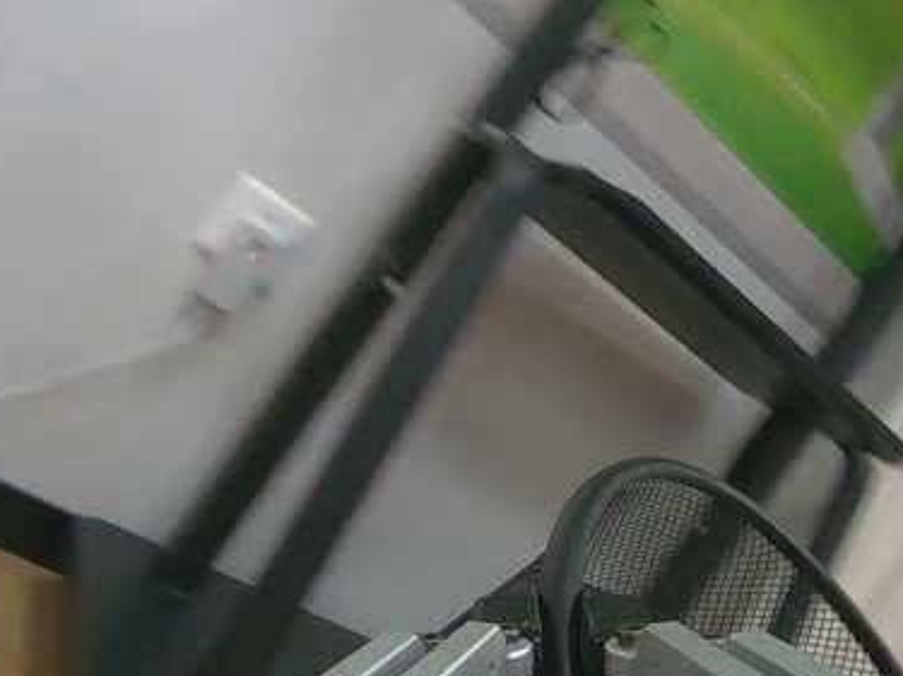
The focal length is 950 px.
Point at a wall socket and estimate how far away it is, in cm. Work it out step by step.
Pixel: (251, 236)
Opposite edges: (207, 302), (278, 196)
Span in the image = √((278 - 207)² + (302 - 196)²) = 128 px
Physical span ≈ 12.2 cm
Distance = focal length × physical span / span in the image = 950 × 12.2 / 128 = 90.5 cm
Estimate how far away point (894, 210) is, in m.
1.205
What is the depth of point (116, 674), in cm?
67.9
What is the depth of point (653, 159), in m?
1.054
